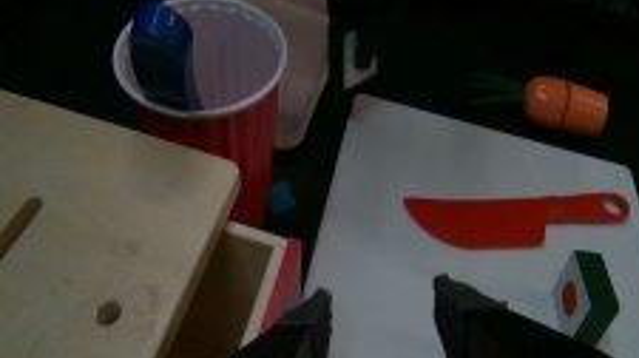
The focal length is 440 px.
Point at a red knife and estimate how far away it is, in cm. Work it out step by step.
Position in the image: (518, 220)
Edges: (516, 201), (517, 246)
Span in pixels = √((517 - 516)² + (246 - 201)²) = 45 px
Physical span ≈ 3.4 cm
Distance = focal length × physical span / span in pixels = 440 × 3.4 / 45 = 33.2 cm
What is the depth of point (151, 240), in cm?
17.7
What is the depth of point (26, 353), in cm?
14.8
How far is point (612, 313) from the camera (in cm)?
27.2
